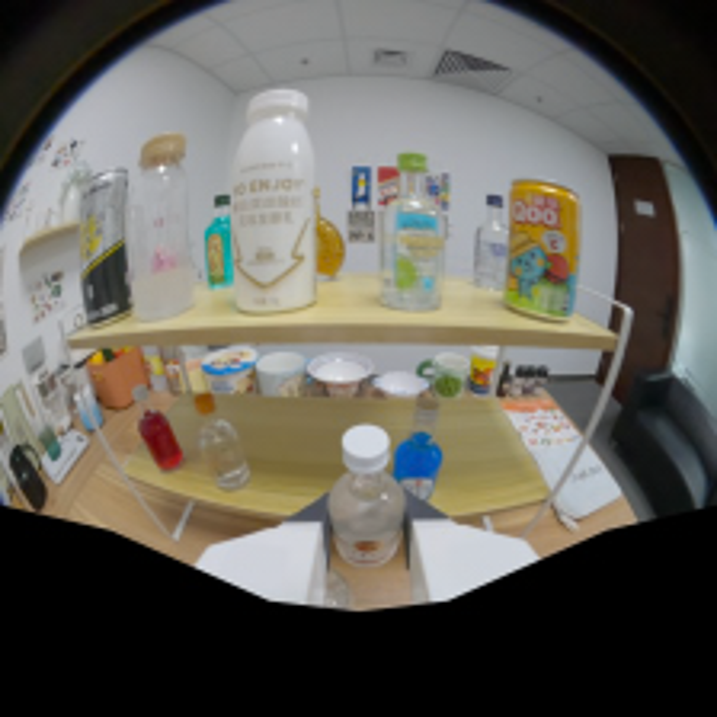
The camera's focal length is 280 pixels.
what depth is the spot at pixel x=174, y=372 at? Measured from the camera, the spot at pixel x=174, y=372 is 62.7 centimeters away.
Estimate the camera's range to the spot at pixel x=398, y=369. Relative to the camera, the spot at pixel x=398, y=369 sits at a depth of 220.9 centimeters.
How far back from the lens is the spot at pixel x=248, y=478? As far as I can tell, the spot at pixel x=248, y=478 is 24.1 centimeters from the camera.
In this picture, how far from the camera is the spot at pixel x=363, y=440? Relative to the camera, the spot at pixel x=363, y=440 sits at a depth of 9.3 centimeters.
